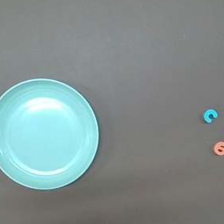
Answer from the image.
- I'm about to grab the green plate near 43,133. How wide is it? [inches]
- 8 in
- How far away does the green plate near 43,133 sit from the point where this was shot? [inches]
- 22 in
